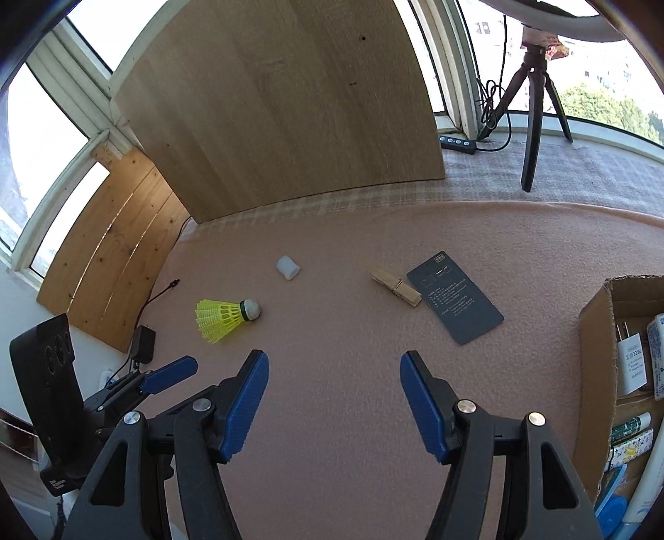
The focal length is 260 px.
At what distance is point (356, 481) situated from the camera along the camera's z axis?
0.18m

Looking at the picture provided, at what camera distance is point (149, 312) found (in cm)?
47.5

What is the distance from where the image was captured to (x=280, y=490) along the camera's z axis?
0.20 meters

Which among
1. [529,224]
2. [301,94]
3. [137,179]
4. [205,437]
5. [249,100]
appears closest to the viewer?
[205,437]

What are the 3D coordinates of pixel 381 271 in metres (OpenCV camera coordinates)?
(0.049, -0.017, 0.259)

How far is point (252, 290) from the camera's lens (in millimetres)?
348

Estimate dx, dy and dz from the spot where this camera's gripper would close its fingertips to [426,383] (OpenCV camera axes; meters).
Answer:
(0.034, -0.001, -0.042)

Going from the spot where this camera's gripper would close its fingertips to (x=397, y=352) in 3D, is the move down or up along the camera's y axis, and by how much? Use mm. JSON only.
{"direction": "down", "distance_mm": 22}

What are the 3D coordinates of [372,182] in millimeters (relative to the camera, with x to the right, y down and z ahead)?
(57, -153, 347)

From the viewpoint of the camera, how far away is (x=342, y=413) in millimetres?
217

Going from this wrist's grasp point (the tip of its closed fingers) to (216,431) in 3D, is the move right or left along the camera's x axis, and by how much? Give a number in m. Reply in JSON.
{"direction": "left", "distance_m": 0.038}

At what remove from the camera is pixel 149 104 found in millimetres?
296

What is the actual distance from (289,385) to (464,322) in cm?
18.4

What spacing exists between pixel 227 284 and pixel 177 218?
0.37 meters

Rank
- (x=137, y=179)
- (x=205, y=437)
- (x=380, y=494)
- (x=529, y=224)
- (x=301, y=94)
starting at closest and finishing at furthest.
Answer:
(x=205, y=437), (x=380, y=494), (x=529, y=224), (x=301, y=94), (x=137, y=179)

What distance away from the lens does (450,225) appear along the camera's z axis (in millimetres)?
262

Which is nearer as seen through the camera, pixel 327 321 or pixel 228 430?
pixel 228 430

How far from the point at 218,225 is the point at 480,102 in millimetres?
540

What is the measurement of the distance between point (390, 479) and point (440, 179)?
0.35 m

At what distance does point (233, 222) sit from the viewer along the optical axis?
47.4 cm

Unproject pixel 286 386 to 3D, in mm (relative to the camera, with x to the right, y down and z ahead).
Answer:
(-49, 103, 255)

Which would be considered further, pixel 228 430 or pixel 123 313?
pixel 123 313

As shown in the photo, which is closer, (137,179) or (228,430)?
(228,430)

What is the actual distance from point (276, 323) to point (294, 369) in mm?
66

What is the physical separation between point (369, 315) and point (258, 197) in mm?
318

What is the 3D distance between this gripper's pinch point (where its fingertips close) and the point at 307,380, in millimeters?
135

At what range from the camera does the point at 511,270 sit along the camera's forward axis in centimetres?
20.9
